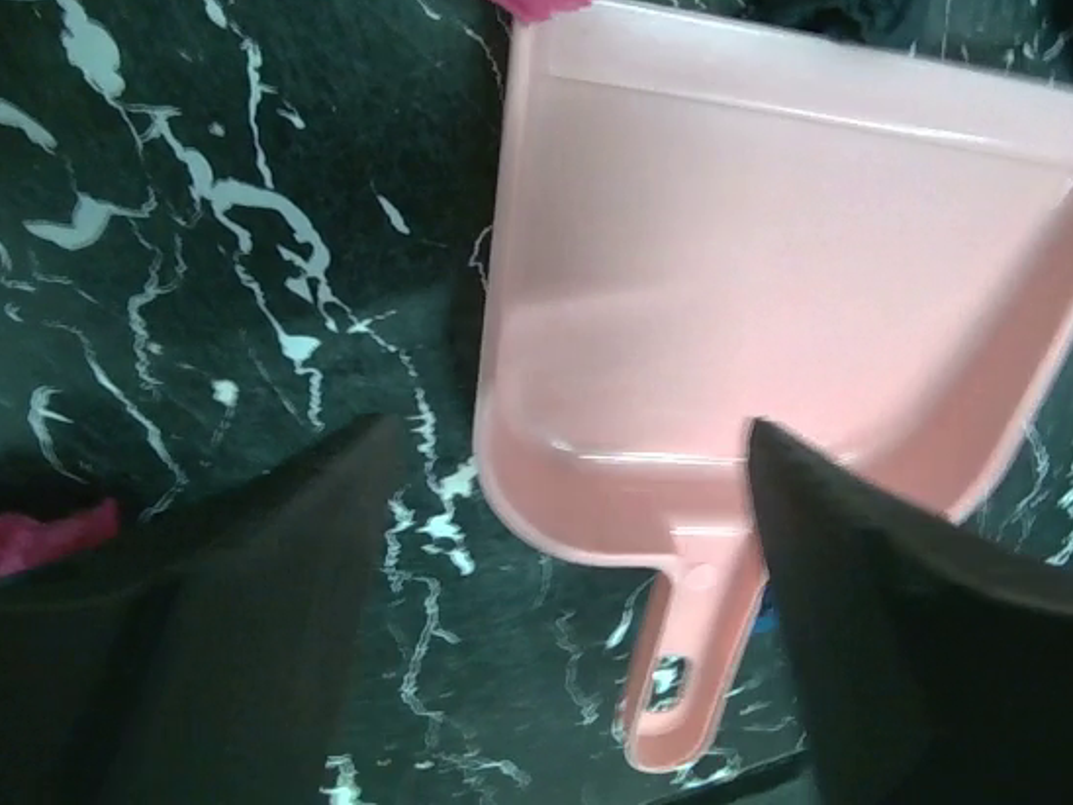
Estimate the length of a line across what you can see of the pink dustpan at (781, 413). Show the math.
Actual span ≈ 14.1 cm
Opposite edges: (485, 354), (1009, 459)
Apparent span = √((1009 - 485)² + (459 - 354)²) = 534 px
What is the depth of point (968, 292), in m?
0.20
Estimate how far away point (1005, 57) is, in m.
0.18
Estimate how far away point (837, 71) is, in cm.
15.7
